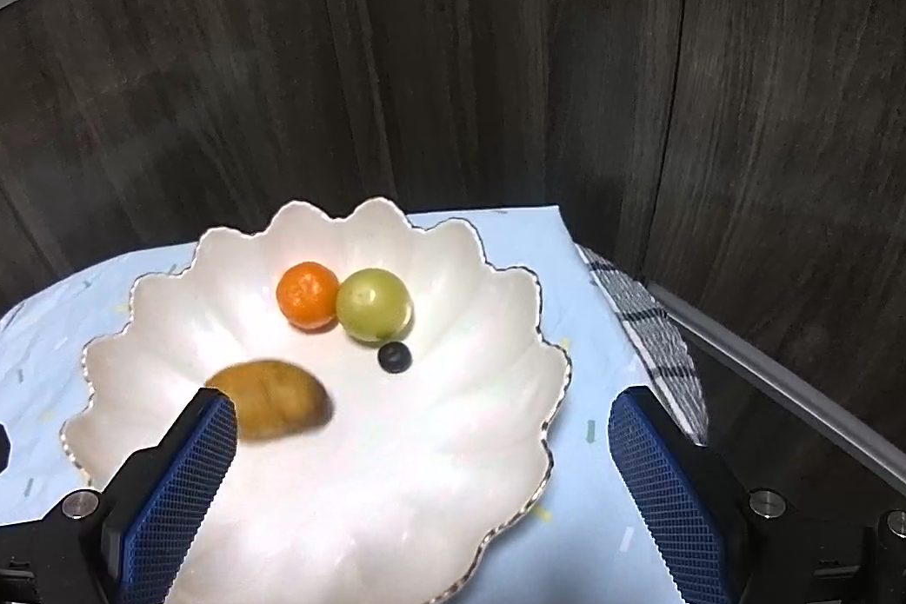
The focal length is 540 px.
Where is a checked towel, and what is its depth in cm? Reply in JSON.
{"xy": [654, 334], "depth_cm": 34.1}
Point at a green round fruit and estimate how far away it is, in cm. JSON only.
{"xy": [373, 305], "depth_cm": 33.1}
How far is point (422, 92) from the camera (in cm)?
57.8
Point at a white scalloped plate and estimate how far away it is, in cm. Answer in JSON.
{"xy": [441, 481], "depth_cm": 27.6}
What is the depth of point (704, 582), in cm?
6.2
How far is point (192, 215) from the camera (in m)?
0.573
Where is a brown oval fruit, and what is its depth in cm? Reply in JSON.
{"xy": [276, 396], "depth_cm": 29.3}
